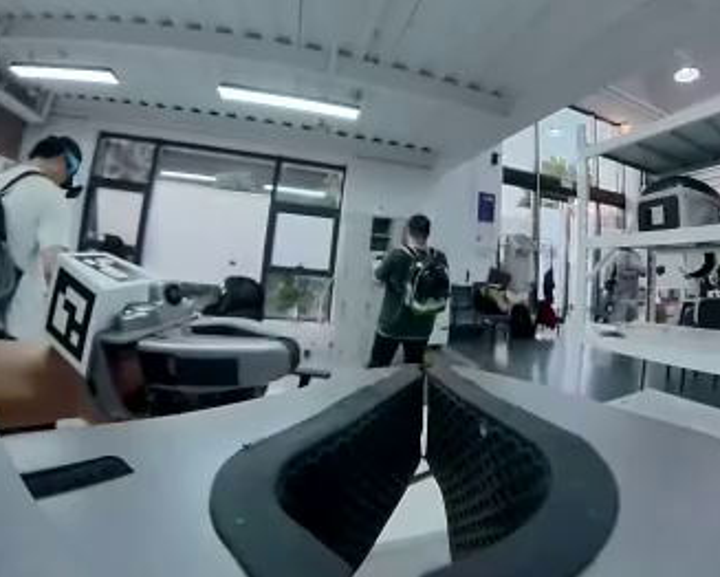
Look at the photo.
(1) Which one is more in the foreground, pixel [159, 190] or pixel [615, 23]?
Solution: pixel [615, 23]
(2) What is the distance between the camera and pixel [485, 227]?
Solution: 4.80 m
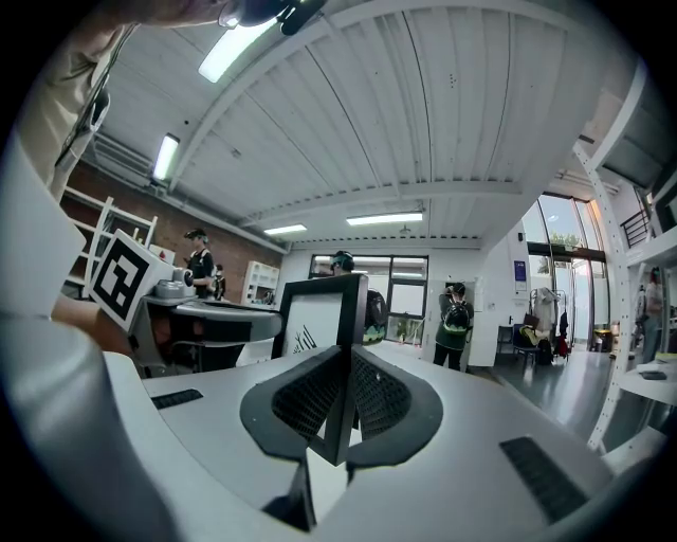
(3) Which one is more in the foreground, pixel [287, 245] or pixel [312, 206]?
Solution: pixel [312, 206]
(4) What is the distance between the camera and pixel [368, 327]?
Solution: 1.02 m
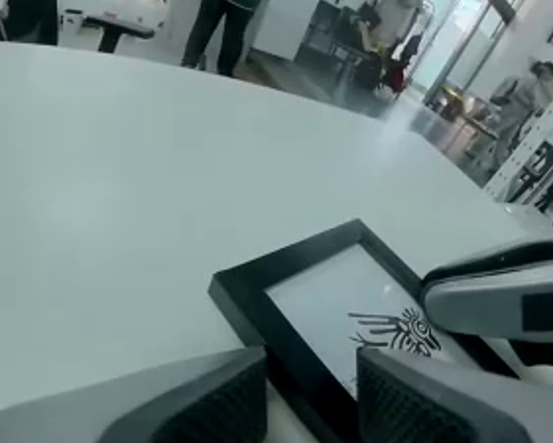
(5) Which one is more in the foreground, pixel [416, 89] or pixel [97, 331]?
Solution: pixel [97, 331]
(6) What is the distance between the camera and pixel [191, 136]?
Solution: 0.22 m
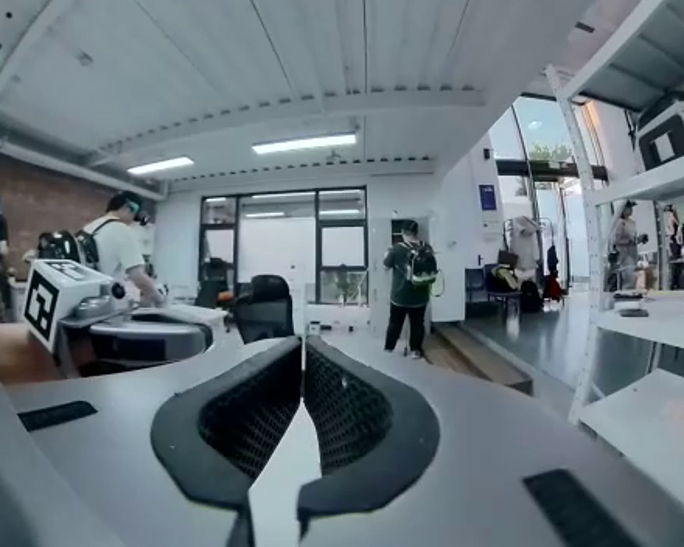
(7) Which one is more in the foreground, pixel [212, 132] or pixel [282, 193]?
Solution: pixel [212, 132]
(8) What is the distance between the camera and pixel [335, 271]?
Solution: 4.45 m
